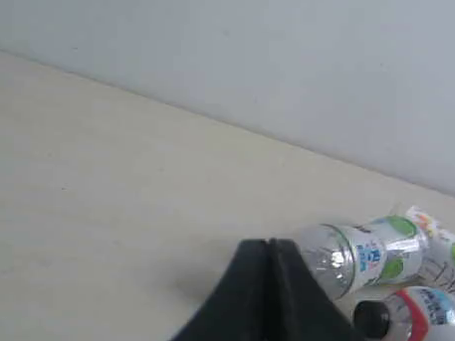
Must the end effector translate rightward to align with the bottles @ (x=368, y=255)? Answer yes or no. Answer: yes
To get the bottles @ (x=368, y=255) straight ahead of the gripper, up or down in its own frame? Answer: Down.
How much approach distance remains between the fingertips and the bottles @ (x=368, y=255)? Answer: 291 mm forward.
